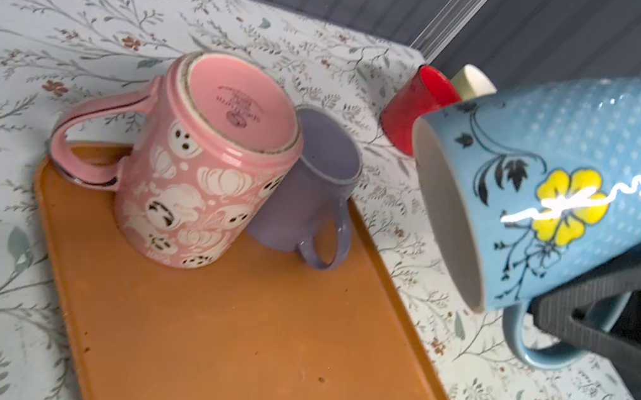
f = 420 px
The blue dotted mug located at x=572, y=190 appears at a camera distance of 13.7 cm.
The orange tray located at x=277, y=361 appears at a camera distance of 31.2 cm.
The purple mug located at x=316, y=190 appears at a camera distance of 31.6 cm.
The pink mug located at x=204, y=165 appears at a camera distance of 23.6 cm.
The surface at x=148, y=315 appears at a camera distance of 28.1 cm.
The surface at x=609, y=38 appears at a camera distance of 63.2 cm.
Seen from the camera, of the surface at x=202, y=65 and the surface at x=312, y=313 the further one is the surface at x=312, y=313.
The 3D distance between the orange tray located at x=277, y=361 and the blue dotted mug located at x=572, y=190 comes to 23.8 cm.
